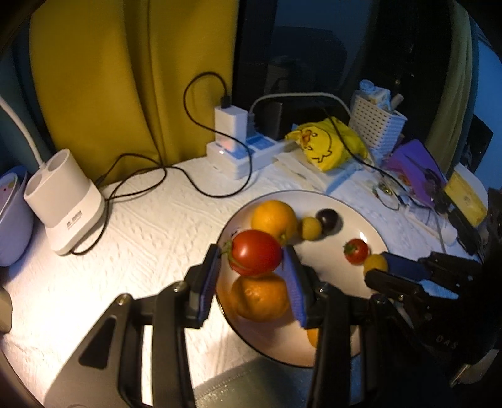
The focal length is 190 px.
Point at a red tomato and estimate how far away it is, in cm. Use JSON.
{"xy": [255, 252], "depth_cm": 10.7}
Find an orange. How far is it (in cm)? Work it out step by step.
Location: (274, 217)
Endpoints: (256, 208), (296, 232)
Size in the image = √((296 − 256)² + (232 − 208)²) = 47 px
Physical size ≈ 4.4 cm
Distance = focal length × physical size / size in the image = 190 × 4.4 / 47 = 17.8 cm
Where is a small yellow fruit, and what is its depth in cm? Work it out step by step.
Location: (311, 227)
Endpoints: (310, 216), (310, 240)
Size in the image = 240 − 216 = 24 px
Physical size ≈ 2.4 cm
Distance = focal length × physical size / size in the image = 190 × 2.4 / 24 = 19.0 cm
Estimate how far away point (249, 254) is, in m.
0.107
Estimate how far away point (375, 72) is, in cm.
49.6
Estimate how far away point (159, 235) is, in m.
0.188
